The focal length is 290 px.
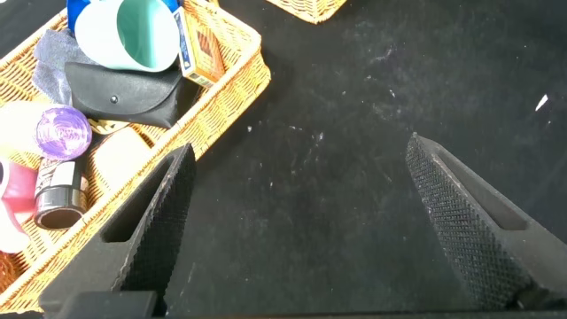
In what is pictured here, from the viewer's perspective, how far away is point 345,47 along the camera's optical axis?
38.1 centimetres

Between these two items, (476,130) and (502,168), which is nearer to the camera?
(502,168)

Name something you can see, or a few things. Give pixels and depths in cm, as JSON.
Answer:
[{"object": "black case", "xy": [124, 89], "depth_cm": 34.5}]

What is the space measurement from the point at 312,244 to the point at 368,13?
1.051 ft

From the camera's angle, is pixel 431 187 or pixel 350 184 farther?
pixel 350 184

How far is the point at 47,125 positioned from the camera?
1.026 feet

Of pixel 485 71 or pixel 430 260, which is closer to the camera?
pixel 430 260

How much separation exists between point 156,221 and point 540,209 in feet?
1.083

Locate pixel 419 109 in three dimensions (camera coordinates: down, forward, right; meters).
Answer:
(-0.056, 0.325, 0.162)

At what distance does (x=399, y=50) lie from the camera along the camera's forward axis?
0.362 m

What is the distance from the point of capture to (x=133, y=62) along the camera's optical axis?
308 millimetres

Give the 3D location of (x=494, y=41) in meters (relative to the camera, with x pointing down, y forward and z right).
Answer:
(-0.140, 0.340, 0.260)

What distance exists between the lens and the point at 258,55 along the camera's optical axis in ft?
1.116

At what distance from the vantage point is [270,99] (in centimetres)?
37.2

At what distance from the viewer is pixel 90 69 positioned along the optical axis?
36.4 centimetres

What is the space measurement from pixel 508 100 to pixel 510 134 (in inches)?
1.65

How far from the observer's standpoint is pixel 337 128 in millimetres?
336
